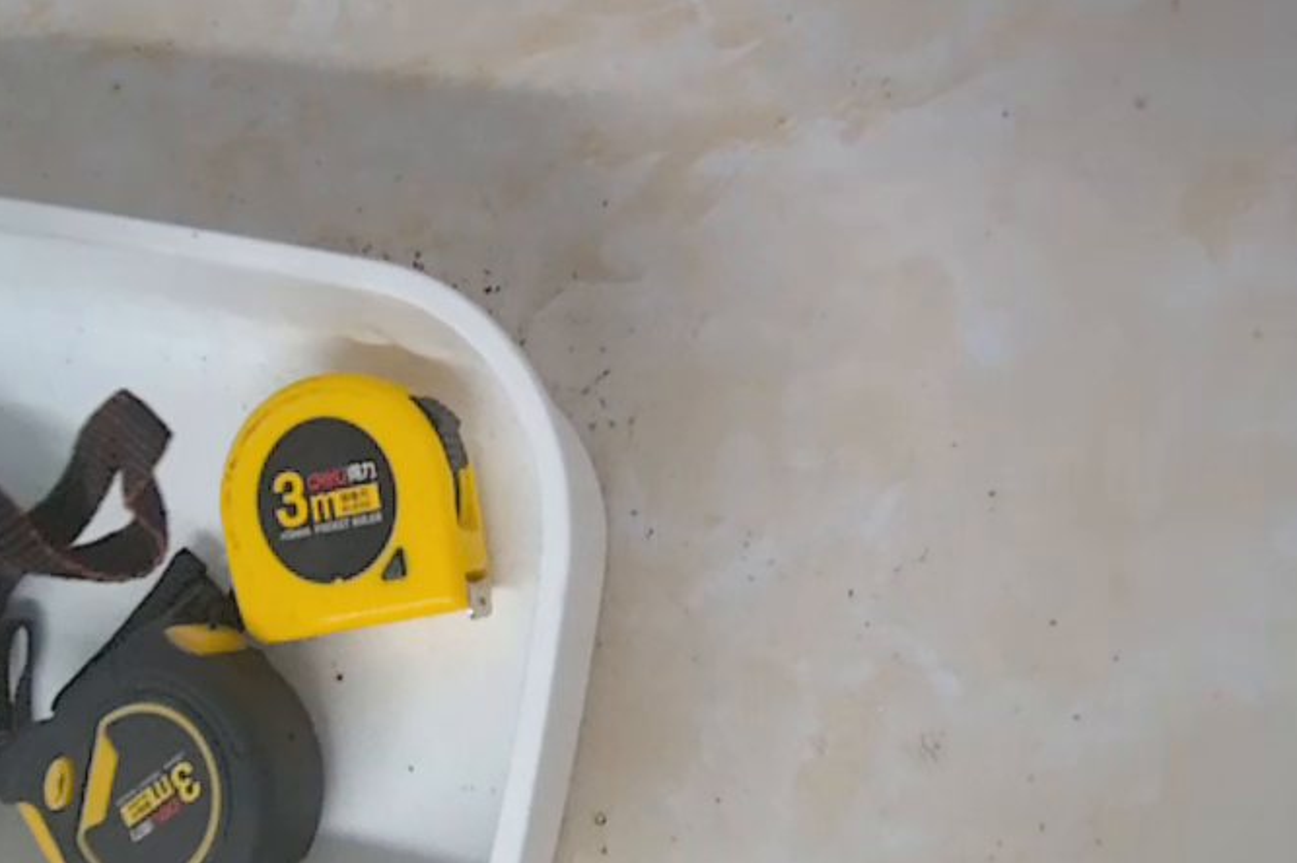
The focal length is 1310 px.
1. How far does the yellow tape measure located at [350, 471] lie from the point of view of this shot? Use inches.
11.2in from the camera.
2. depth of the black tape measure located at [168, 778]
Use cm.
About 28.6cm from the camera.
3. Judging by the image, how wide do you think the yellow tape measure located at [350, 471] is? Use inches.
Approximately 2.3in.
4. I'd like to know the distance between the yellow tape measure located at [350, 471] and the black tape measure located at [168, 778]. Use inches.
Approximately 2.9in.
